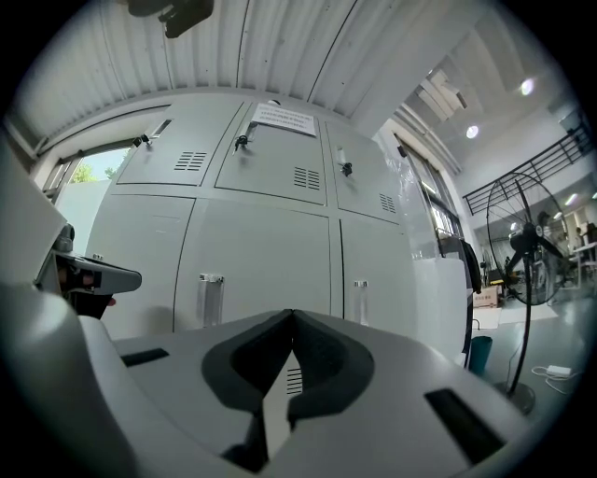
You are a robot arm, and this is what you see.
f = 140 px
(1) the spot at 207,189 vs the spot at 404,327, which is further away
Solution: the spot at 404,327
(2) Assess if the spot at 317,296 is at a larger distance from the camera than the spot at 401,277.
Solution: no
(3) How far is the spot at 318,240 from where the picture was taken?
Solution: 298mm
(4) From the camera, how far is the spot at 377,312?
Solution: 292mm
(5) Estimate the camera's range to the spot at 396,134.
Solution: 2738mm
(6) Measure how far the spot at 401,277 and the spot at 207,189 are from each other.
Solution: 541mm
